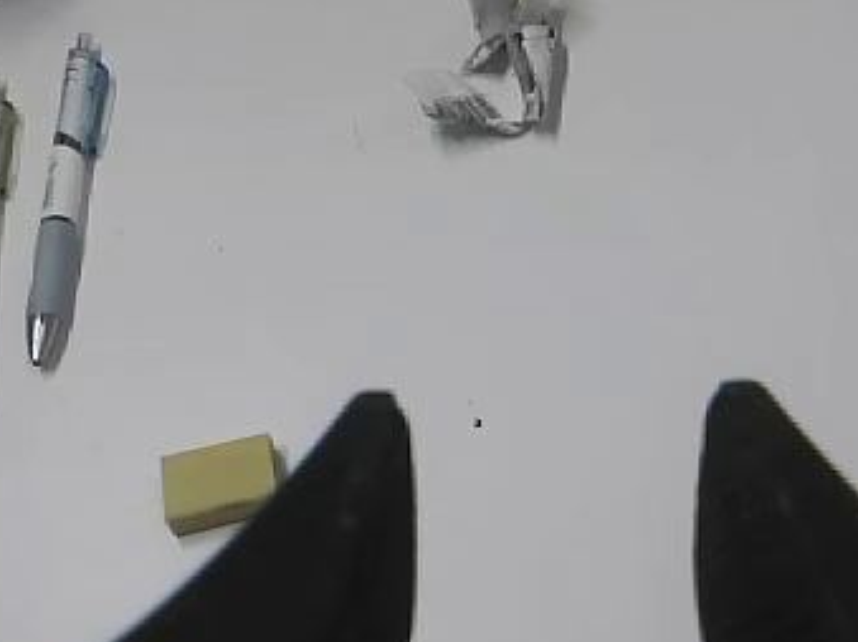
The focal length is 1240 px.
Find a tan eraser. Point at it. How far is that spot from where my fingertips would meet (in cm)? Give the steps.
Where the fingertips would meet: pixel (563, 489), depth ~ 12.1 cm
Tan eraser: pixel (218, 484), depth ~ 35.4 cm
Forward = object depth - fingertip depth = 35.4 - 12.1 = 23.3 cm
Right of the fingertips ~ -10.0 cm
Down from the fingertips ~ 4.7 cm
Straight-line distance = sqrt(forward**2 + right**2 + down**2) = sqrt(23.3**2 + (-10.0)**2 + 4.7**2) = 25.8 cm
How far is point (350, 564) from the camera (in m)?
0.09
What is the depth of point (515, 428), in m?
0.38
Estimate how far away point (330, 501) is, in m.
0.09
